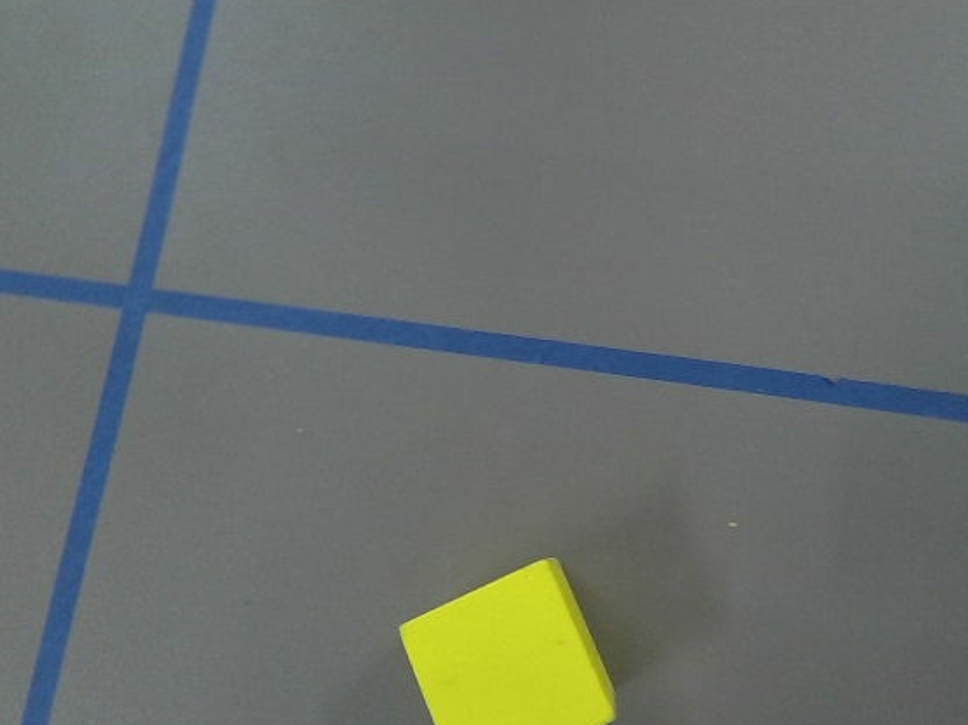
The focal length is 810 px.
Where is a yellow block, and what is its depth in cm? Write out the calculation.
Location: (506, 661)
Edge pixels: (427, 706), (591, 636)
Size in the image = sqrt((591 - 427)^2 + (706 - 636)^2) = 178 px
Real size: about 4.8 cm
Depth = focal length * real size / size in the image = 810 * 4.8 / 178 = 21.8 cm
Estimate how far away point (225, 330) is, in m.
0.293
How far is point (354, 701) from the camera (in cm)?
26.6
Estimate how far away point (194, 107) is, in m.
0.310
